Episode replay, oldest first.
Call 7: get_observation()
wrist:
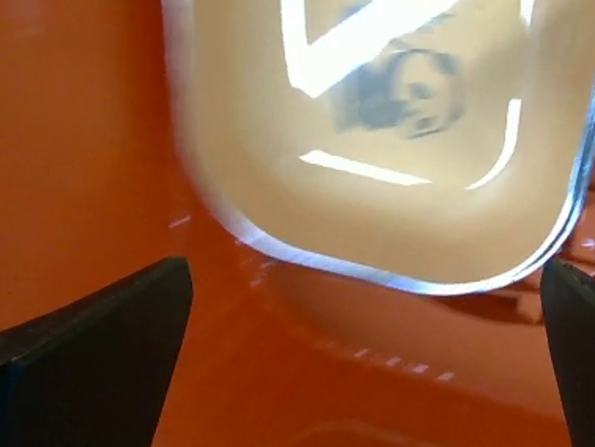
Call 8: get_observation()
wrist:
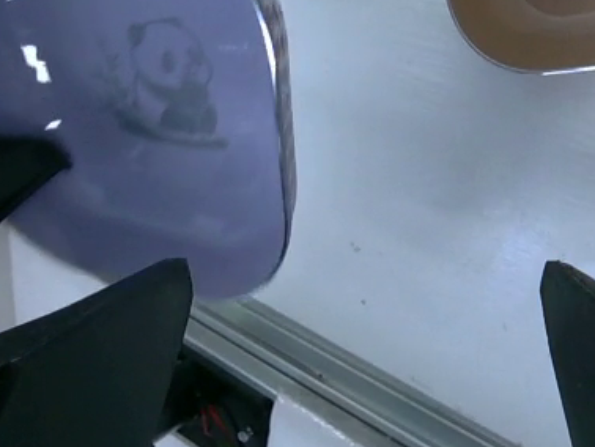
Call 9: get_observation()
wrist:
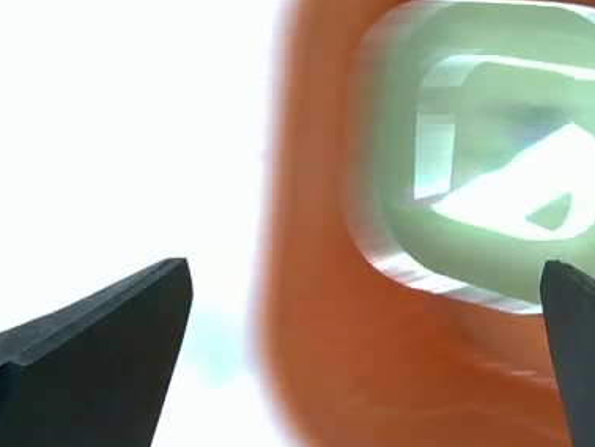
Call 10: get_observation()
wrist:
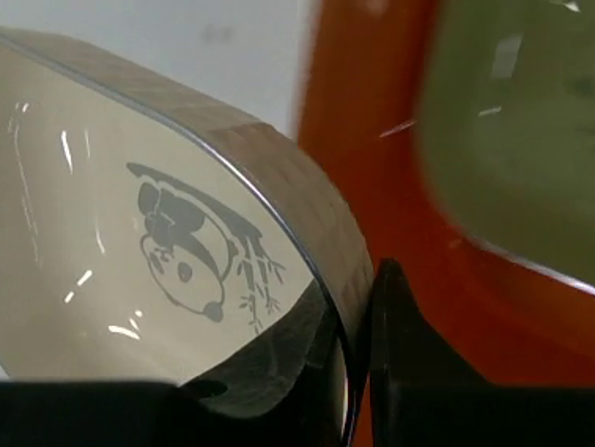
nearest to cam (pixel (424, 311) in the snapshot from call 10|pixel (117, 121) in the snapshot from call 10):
pixel (117, 121) in the snapshot from call 10
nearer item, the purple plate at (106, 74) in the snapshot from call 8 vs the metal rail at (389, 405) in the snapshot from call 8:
the purple plate
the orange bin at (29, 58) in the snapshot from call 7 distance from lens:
19 centimetres
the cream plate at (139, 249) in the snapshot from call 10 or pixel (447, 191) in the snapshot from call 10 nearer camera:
the cream plate at (139, 249) in the snapshot from call 10
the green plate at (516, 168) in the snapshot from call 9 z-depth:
33 centimetres
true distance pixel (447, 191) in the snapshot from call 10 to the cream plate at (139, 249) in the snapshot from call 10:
12 centimetres
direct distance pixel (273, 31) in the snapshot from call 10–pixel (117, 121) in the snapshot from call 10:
22 centimetres
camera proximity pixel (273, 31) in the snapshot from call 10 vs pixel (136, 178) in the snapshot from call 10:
pixel (136, 178) in the snapshot from call 10
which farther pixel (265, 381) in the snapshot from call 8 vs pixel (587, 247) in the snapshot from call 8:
pixel (265, 381) in the snapshot from call 8
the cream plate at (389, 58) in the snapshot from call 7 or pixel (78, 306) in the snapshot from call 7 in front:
pixel (78, 306) in the snapshot from call 7
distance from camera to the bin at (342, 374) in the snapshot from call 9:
35 centimetres
